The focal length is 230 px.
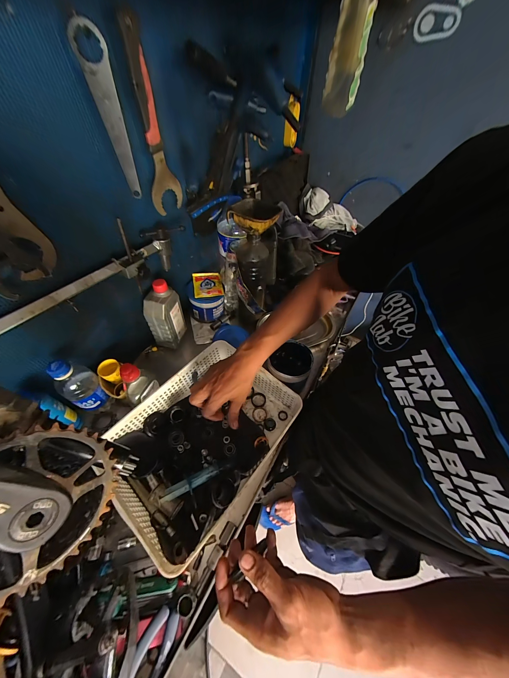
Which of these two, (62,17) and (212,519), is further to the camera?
(212,519)

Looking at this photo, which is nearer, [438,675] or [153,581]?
[438,675]

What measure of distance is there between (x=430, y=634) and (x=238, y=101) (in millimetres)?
750

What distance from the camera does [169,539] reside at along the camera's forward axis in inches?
14.34

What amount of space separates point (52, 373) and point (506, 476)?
0.558 m

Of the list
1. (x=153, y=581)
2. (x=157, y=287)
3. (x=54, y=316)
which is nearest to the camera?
(x=153, y=581)

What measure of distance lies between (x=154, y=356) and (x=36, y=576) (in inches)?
17.35

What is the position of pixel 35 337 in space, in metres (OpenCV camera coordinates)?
(-0.372, -0.002, 0.388)

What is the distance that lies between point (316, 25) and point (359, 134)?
0.320 meters

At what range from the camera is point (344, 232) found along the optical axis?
0.866 metres

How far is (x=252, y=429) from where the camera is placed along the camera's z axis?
1.614 feet

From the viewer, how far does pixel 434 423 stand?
7.47 inches

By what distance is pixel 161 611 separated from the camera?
12.77 inches

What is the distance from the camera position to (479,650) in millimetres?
223

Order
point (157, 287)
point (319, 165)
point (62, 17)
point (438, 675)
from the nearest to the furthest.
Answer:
point (438, 675) → point (62, 17) → point (157, 287) → point (319, 165)

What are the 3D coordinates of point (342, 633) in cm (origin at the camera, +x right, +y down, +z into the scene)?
(8.8, 29.5, 22.9)

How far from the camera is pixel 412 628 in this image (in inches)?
9.34

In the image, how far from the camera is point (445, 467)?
184 millimetres

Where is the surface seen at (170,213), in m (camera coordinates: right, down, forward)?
(-0.181, -0.271, 0.493)

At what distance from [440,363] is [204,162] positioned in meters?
0.530

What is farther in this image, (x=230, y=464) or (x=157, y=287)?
(x=157, y=287)

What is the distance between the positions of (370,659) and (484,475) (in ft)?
0.746

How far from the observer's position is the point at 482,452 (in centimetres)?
16.0
